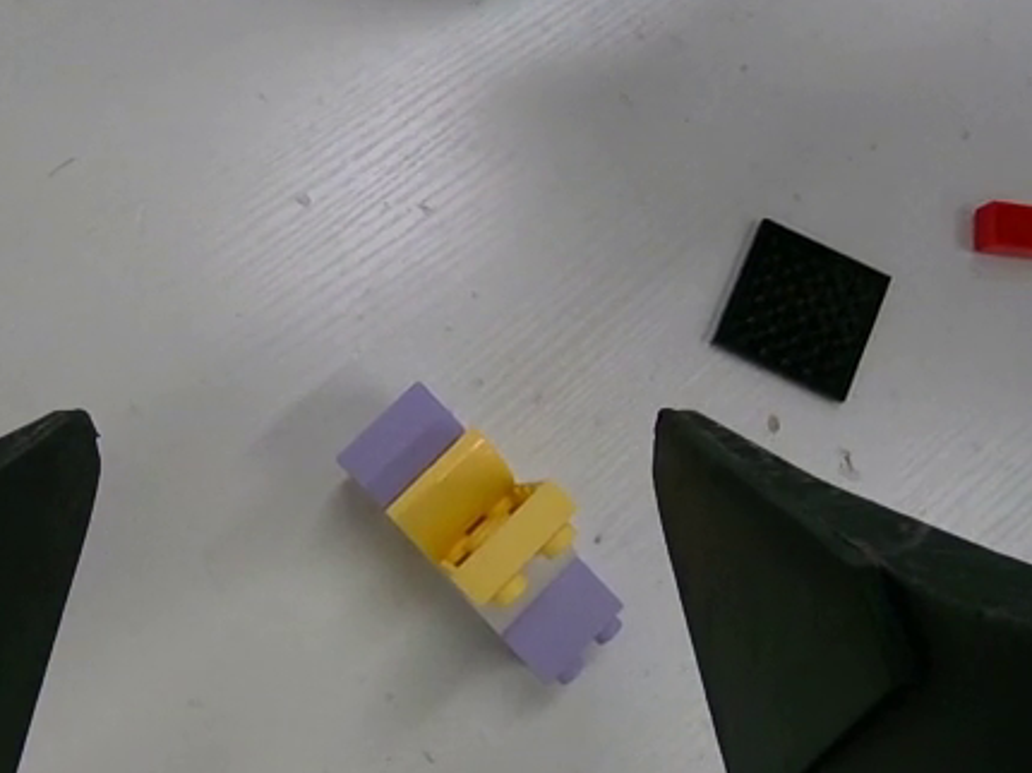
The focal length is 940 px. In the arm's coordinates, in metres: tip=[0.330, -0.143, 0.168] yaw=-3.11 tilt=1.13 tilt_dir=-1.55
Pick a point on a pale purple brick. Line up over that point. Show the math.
Pale purple brick: pixel (416, 428)
Spot straight below the gripper: (374, 481)
Offset right in the image ≈ 0.011 m
Offset up in the image ≈ 0.015 m
Image right, in the arm's axes = (cos(yaw), sin(yaw)) = (cos(-3.11), sin(-3.11)) = (-1.000, -0.032)
Image up, in the arm's axes = (-sin(yaw), cos(yaw)) = (0.032, -1.000)
Move = offset right × image right + offset up × image up = 0.011 × (-1.000, -0.032) + 0.015 × (0.032, -1.000) = (-0.011, -0.015) m
Target = tip + move = (0.330, -0.143) + (-0.011, -0.015) = (0.319, -0.158) m
Length of the move = √((-0.011)² + (-0.015)²) = 0.019 m
Lined up to begin with (within 0.02 m)? 0.019 < 0.02, so yes
